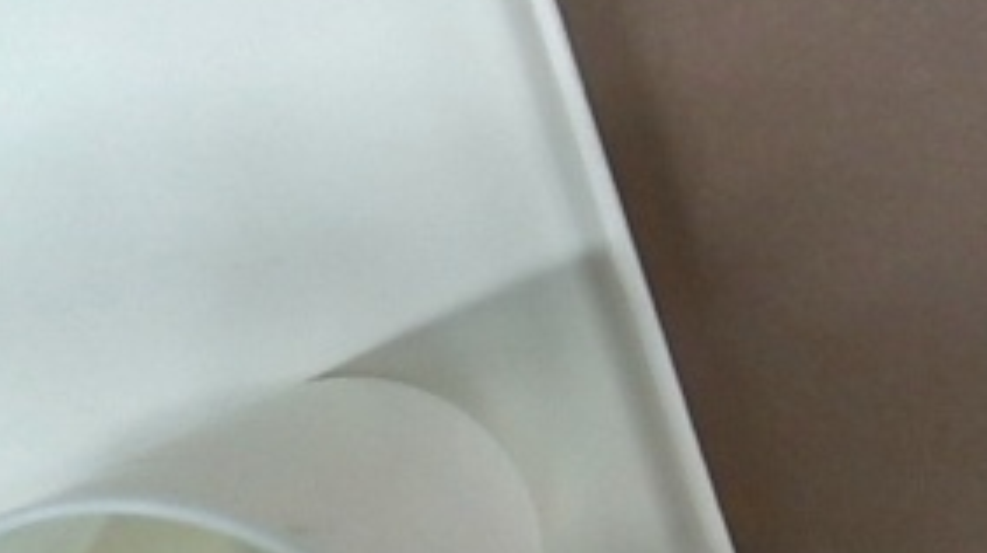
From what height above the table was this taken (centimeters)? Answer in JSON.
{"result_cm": 20.7}
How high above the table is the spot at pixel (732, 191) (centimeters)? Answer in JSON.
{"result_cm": 0.0}
